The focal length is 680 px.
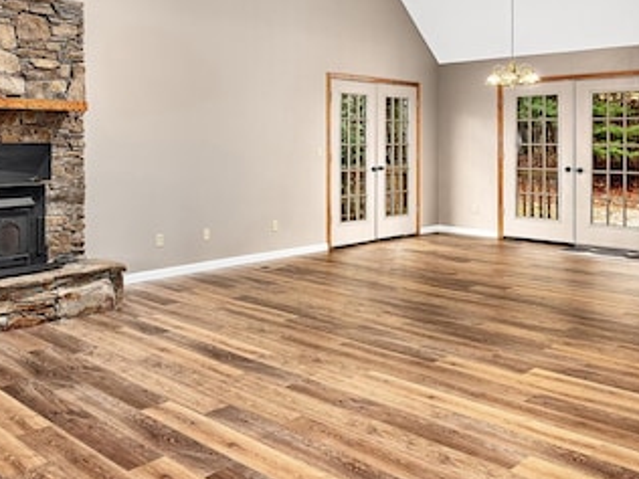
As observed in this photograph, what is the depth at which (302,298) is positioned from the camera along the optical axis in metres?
5.79

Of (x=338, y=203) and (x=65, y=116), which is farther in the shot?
(x=338, y=203)

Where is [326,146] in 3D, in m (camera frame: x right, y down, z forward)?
(0.07, -1.12, 8.10)

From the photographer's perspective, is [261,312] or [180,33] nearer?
[261,312]

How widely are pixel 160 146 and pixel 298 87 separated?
6.76 feet

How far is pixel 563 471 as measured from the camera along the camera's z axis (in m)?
2.88

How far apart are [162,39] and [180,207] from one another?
1600 mm

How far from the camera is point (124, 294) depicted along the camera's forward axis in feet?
18.9

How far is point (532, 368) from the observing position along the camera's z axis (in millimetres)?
4121

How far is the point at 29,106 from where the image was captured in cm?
489

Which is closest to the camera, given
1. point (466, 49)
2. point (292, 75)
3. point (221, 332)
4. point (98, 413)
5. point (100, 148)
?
point (98, 413)

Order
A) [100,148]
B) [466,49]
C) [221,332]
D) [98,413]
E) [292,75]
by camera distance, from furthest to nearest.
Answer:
[466,49], [292,75], [100,148], [221,332], [98,413]

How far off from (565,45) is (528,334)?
512 centimetres

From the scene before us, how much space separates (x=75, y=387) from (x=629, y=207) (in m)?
7.10

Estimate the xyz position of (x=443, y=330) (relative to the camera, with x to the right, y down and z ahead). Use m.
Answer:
(0.84, 0.60, 4.90)

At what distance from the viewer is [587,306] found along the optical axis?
5.70 metres

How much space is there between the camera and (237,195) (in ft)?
23.2

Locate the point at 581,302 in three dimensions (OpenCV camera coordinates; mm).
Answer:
(2093, 474, 5840)

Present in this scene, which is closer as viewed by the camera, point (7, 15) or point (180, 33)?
point (7, 15)

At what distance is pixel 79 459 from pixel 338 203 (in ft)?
19.3

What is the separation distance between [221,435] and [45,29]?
12.2 ft

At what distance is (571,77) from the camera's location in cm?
878

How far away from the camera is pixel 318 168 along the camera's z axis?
8047 millimetres
